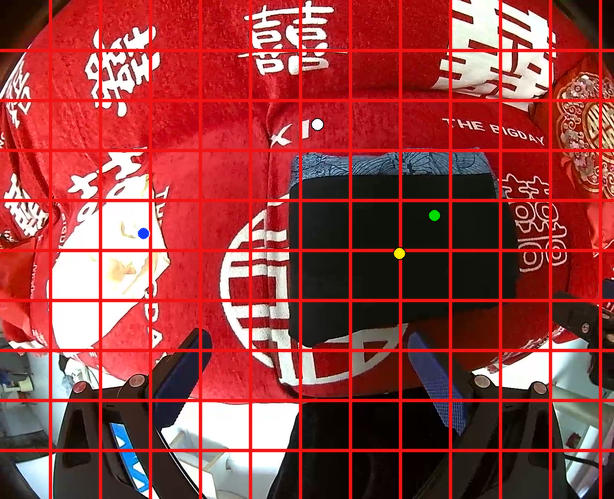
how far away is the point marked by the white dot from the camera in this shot 38.5cm
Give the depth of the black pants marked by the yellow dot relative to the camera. 23.9cm
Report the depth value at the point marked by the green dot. 24.0cm
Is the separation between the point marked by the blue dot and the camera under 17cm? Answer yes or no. No
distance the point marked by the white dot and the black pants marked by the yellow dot 29.2cm
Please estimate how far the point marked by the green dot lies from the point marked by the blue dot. 47.1cm
